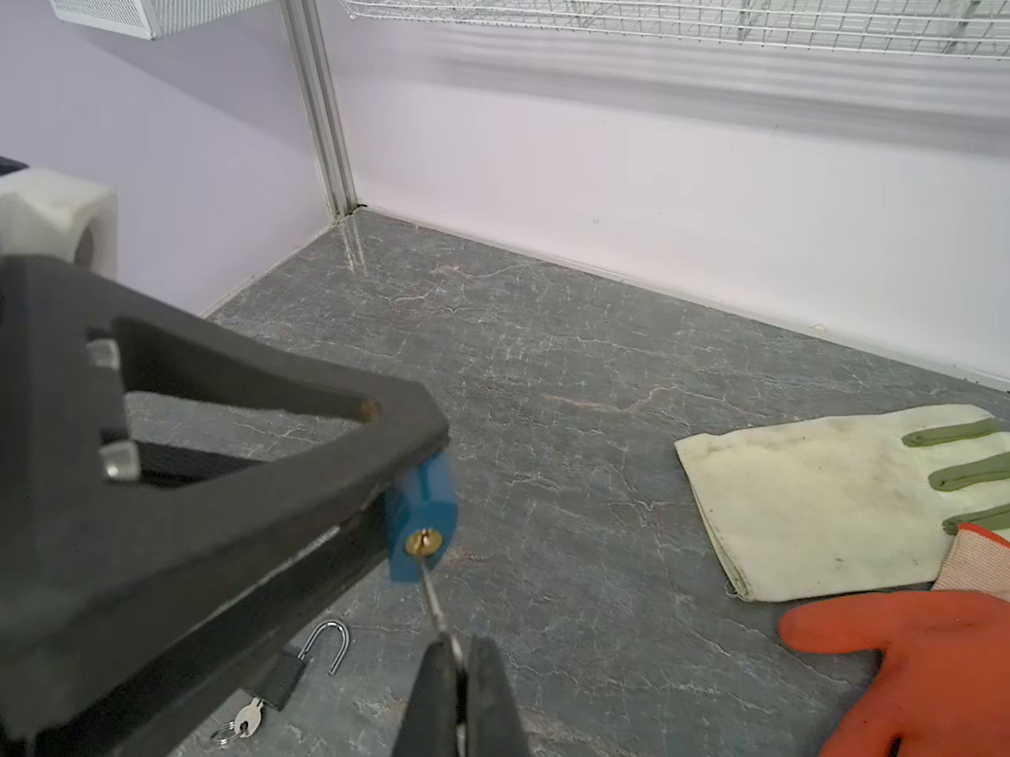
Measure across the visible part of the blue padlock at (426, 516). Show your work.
True size ~ 1.5 cm
Opposite edges: (386, 519), (457, 514)
Size in the image = sqrt((457 - 386)**2 + (519 - 514)**2) = 71 px
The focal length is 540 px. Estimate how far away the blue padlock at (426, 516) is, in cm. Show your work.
Distance from the camera = focal length * true size / size in the image = 540 * 1.5 / 71 = 11.4 cm
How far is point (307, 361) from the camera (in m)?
0.113
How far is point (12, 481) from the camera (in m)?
0.060
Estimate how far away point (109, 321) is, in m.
0.088
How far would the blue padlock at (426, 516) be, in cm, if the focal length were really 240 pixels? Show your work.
Distance from the camera = focal length * true size / size in the image = 240 * 1.5 / 71 = 5.1 cm
